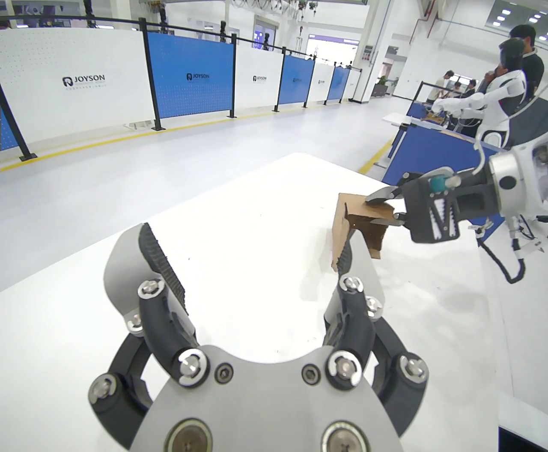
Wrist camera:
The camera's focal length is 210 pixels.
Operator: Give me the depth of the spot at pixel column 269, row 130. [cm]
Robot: 329.7 centimetres
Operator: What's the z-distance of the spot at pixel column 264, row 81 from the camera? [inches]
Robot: 144.2 inches
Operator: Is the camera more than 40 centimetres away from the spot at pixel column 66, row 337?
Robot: no
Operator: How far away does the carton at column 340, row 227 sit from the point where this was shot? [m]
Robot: 0.328 metres
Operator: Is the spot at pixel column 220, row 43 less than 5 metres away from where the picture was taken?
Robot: yes
